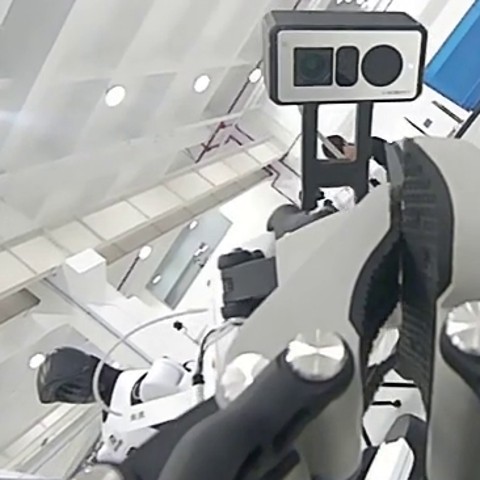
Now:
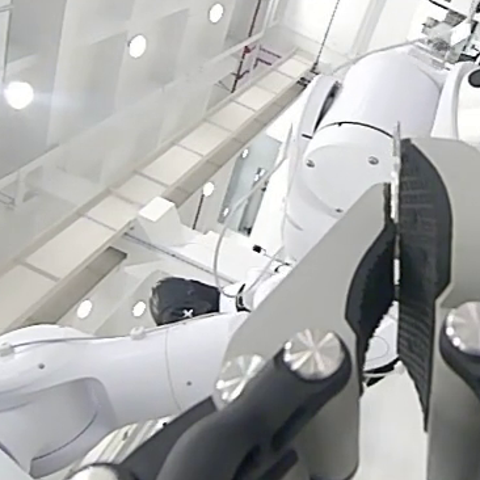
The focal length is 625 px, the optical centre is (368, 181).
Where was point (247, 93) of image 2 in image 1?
[210, 167]
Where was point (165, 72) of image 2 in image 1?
[135, 127]
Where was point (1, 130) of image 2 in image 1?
out of view
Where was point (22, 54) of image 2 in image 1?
out of view
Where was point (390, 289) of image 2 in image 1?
on the gripper
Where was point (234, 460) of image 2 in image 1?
on the gripper
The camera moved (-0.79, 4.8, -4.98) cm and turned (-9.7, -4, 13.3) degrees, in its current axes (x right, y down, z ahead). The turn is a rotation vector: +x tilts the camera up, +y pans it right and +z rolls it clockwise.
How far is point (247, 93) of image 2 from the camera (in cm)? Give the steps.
Match in image 1: (210, 167)
Lens distortion: small
Without the rotation = (210, 167) rotated by (9.7, 4, -13.3) degrees = (242, 94)
Parallax in x = 242 − 247 = -5 px, too small to triangulate
Depth ≈ 657.9 cm
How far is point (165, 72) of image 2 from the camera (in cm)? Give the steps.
Match in image 1: (135, 127)
Lens distortion: small
Without the rotation = (135, 127) rotated by (9.7, 4, -13.3) degrees = (160, 72)
Parallax in x = 160 − 165 = -5 px, too small to triangulate
Depth ≈ 586.1 cm
